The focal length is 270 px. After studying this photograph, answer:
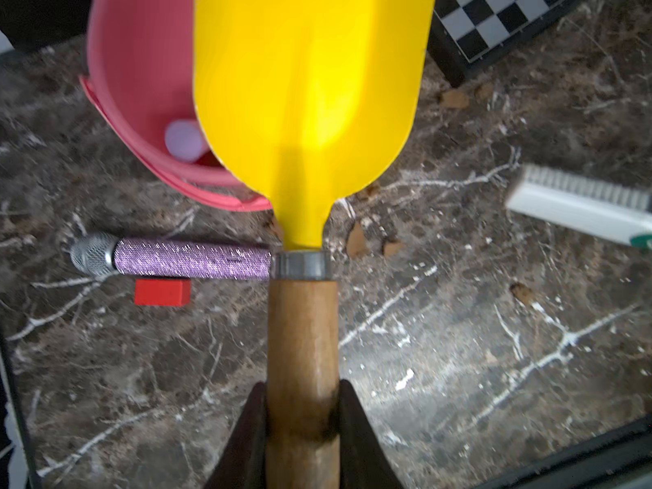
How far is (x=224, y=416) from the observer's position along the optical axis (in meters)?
0.338

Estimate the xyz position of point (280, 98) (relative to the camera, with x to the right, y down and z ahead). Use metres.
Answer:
(-0.015, -0.044, 0.087)

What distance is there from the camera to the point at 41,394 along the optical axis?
31.4cm

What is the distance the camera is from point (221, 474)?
59 mm

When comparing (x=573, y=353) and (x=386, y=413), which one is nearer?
(x=386, y=413)

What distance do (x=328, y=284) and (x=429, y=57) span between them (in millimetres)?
431

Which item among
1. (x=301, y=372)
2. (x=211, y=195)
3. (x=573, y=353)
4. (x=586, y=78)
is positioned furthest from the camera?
(x=586, y=78)

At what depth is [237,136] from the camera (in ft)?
0.271

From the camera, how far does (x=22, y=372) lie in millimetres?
313

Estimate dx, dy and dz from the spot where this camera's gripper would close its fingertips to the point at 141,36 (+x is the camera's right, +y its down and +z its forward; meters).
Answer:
(-0.144, -0.211, 0.113)

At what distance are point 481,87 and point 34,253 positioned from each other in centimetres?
63.8

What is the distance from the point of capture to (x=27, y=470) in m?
0.310

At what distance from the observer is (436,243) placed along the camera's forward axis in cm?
38.1

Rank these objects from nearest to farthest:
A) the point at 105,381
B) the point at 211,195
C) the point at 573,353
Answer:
the point at 211,195
the point at 105,381
the point at 573,353

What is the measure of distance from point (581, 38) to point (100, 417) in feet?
2.645

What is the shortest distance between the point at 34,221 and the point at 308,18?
1.502 ft

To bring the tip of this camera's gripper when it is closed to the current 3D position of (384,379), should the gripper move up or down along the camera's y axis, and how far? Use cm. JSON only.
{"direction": "down", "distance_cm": 11.2}

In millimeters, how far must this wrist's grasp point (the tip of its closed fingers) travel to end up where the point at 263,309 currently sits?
267

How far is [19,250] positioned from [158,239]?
0.671 ft

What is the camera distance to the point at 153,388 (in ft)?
1.082

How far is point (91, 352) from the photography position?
1.062ft

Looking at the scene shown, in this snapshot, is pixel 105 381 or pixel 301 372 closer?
pixel 301 372

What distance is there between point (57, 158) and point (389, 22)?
462 mm

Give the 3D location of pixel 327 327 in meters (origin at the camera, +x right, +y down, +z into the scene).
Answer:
(0.000, 0.022, 0.080)

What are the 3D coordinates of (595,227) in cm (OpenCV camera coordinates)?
(20.9, -1.3, 23.9)

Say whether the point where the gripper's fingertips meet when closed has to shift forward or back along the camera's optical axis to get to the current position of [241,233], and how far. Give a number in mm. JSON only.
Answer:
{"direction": "forward", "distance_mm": 258}
